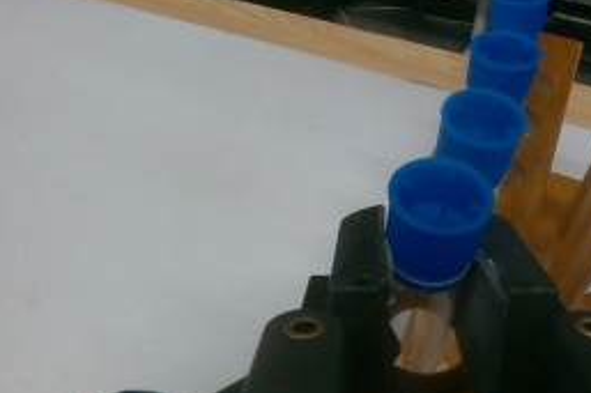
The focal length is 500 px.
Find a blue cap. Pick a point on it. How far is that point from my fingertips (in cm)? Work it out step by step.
Where the fingertips would meet: at (411, 253), depth ≈ 11.2 cm
Blue cap: at (442, 198), depth ≈ 8.0 cm
Ahead = object depth - fingertip depth = 8.0 - 11.2 = -3.2 cm
Right of the fingertips ≈ 0.3 cm
Down from the fingertips ≈ -1.1 cm
Straight-line distance = sqrt(ahead^2 + right^2 + down^2) = sqrt((-3.2)^2 + 0.3^2 + (-1.1)^2) = 3.4 cm
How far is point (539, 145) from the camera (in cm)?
15.7
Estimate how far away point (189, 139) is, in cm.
28.8
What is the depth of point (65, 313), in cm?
20.2
